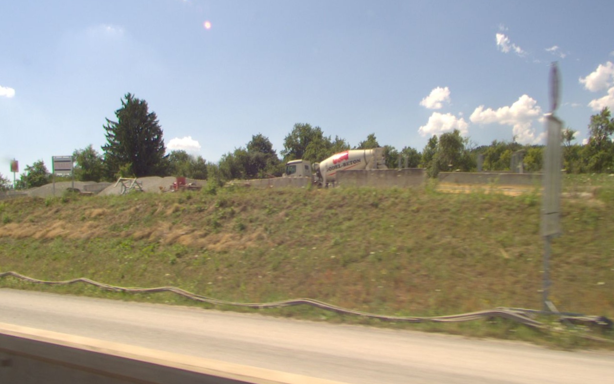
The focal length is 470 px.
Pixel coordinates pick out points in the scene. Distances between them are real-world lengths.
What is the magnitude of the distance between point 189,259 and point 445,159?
54043mm

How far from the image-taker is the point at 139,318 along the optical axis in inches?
331

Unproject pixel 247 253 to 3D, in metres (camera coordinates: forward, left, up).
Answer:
(16.01, 2.05, -2.02)

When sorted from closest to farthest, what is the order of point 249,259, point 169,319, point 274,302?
point 169,319
point 274,302
point 249,259

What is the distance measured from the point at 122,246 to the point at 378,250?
10.8 m

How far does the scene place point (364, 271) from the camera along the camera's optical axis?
12793 mm

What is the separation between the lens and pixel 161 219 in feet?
67.4

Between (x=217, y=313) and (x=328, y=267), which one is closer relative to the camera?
(x=217, y=313)

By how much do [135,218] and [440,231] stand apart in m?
14.2

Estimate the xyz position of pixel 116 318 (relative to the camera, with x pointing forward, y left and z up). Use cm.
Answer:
(842, 348, -222)

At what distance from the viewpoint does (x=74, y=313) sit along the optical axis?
28.9ft

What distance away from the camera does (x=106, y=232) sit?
21.1 m

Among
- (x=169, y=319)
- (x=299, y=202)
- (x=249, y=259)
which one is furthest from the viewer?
(x=299, y=202)

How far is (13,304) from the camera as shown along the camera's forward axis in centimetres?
1000

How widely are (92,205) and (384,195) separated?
1653 centimetres

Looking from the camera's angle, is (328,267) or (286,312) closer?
(286,312)

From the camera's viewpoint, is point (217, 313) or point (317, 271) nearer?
point (217, 313)

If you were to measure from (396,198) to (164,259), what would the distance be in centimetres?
863

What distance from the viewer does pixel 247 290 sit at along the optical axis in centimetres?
1320

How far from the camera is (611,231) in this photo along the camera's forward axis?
1241 centimetres

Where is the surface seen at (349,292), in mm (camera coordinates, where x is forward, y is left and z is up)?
(11928, -1093, -2465)

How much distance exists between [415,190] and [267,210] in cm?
579

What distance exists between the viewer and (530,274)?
11497mm
